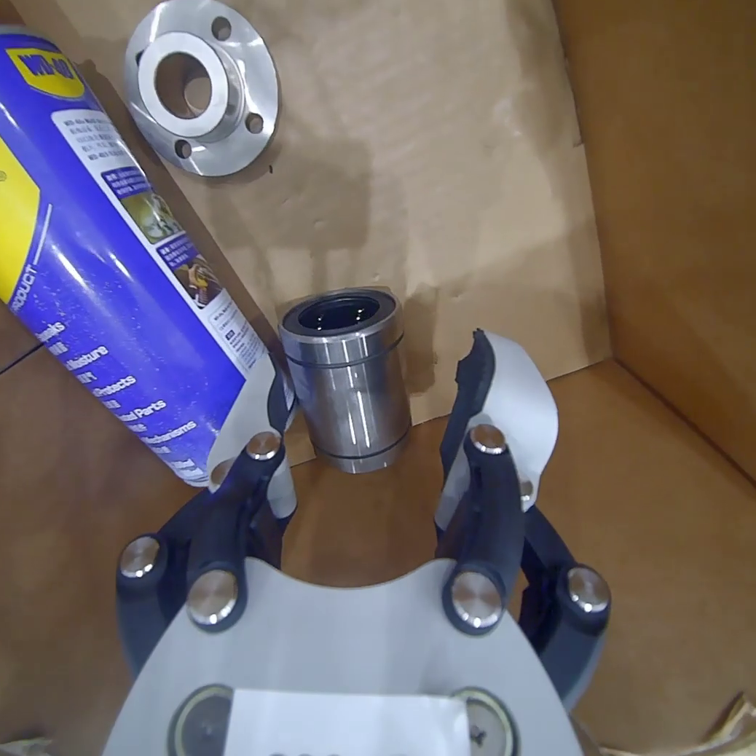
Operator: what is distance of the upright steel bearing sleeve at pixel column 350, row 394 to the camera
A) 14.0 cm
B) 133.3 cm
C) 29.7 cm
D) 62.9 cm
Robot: A
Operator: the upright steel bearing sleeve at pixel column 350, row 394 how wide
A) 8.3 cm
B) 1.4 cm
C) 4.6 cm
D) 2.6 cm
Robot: C
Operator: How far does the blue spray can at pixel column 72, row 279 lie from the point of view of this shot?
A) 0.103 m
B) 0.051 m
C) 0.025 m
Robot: A
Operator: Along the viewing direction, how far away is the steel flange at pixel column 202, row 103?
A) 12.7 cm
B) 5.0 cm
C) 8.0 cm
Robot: A
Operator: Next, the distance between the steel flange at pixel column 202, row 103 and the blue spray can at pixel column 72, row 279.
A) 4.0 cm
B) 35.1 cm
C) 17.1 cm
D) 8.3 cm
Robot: D
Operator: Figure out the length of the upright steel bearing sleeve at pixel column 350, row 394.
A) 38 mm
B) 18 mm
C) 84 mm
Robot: C
